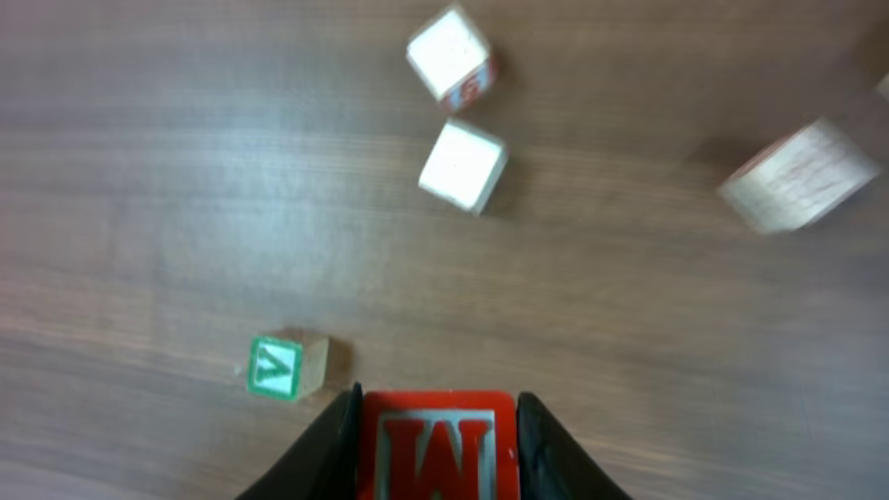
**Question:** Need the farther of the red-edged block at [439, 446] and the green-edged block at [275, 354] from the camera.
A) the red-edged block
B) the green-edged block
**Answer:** B) the green-edged block

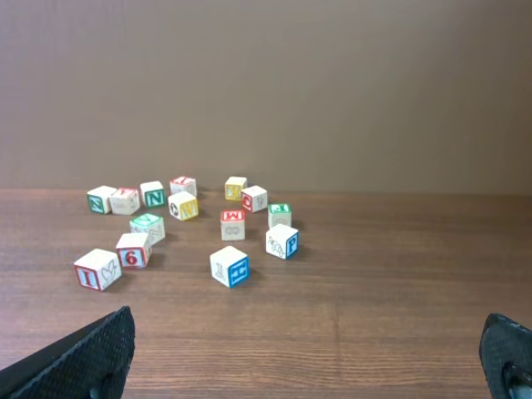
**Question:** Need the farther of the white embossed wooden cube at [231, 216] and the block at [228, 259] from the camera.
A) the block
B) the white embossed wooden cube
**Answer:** B) the white embossed wooden cube

